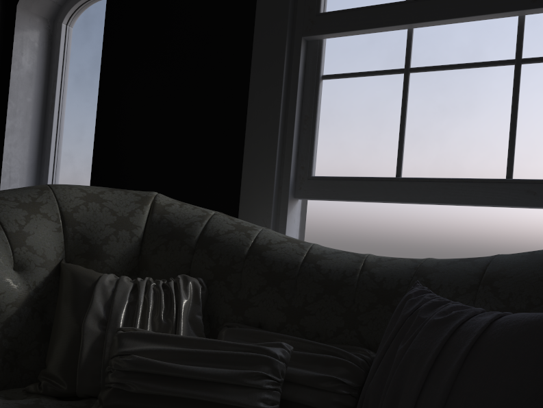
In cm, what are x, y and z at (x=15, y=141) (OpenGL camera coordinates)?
(-171, 42, -400)

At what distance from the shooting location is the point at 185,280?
6.79 ft

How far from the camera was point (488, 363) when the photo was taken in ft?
4.37

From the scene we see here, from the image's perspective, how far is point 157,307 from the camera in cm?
196

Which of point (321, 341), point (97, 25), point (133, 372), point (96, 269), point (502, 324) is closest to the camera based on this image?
point (502, 324)

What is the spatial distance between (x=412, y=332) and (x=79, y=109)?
10.5 ft

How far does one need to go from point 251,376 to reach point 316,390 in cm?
21

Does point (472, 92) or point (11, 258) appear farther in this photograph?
point (472, 92)

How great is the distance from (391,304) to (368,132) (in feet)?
3.29

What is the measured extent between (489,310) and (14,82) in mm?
3428

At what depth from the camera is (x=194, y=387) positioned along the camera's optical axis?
1578 millimetres

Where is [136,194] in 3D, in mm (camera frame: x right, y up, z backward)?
(-526, 37, -2352)

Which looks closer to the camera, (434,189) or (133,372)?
(133,372)

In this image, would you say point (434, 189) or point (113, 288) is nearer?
point (113, 288)

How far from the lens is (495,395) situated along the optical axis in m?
1.30

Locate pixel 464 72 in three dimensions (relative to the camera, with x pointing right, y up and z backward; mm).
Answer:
(765, 520, -2472)

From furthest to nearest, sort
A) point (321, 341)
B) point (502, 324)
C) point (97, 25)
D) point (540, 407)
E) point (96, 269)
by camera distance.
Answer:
1. point (97, 25)
2. point (96, 269)
3. point (321, 341)
4. point (502, 324)
5. point (540, 407)

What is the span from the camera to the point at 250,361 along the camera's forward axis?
1.64 m

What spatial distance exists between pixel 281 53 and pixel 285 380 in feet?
5.17

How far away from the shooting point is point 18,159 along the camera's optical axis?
13.2 feet

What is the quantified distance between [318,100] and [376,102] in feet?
0.89

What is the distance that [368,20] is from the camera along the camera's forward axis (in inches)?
103

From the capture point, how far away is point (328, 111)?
2751mm
